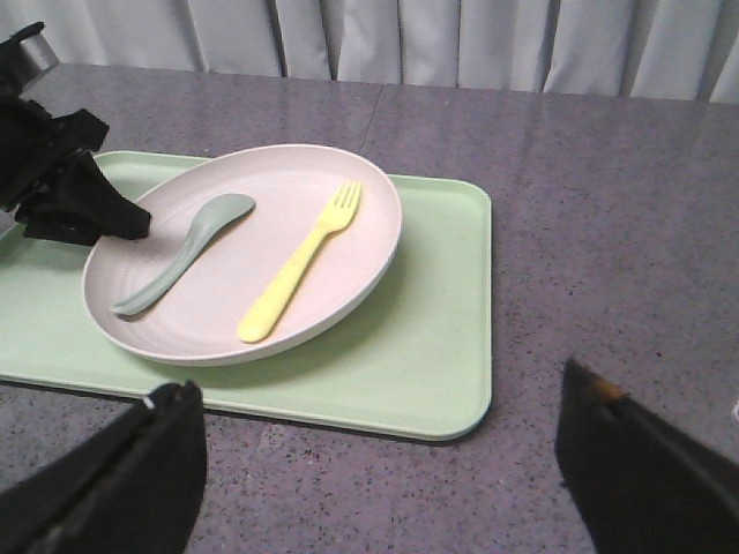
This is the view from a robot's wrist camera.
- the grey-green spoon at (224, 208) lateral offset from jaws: left: 0.125 metres
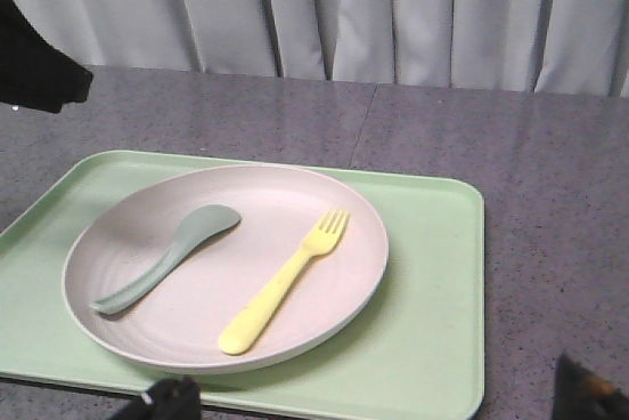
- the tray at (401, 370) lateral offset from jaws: right: 0.021 metres
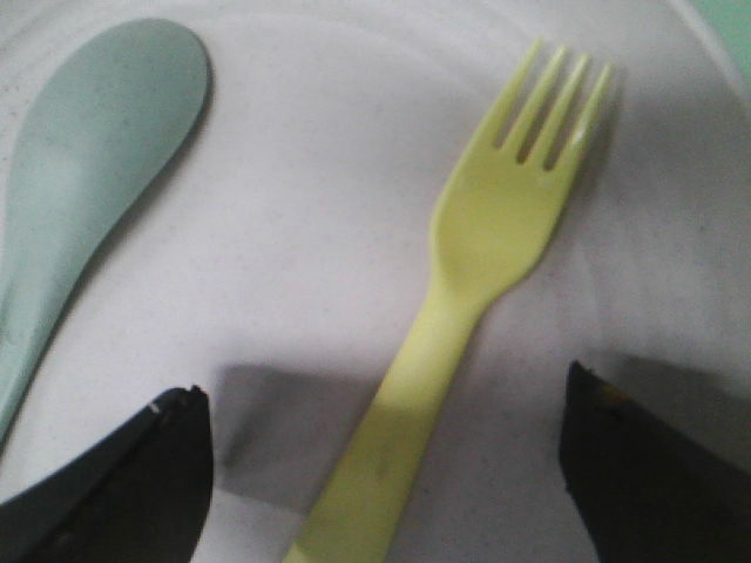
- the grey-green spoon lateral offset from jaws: left: 0.064 metres
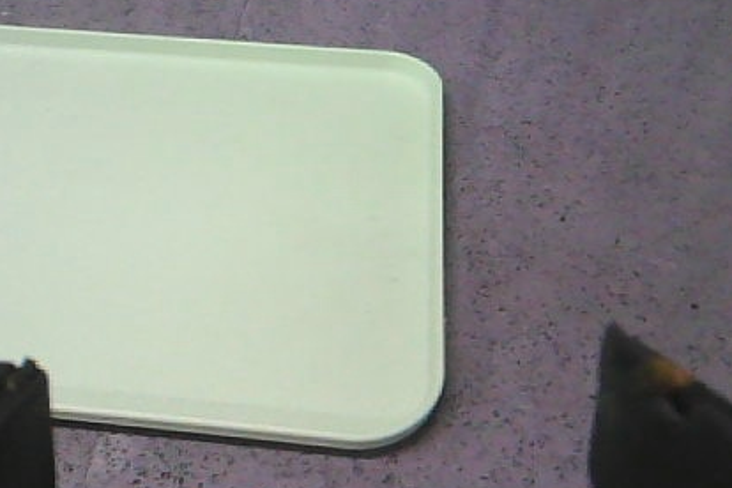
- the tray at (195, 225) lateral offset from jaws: left: 0.054 metres
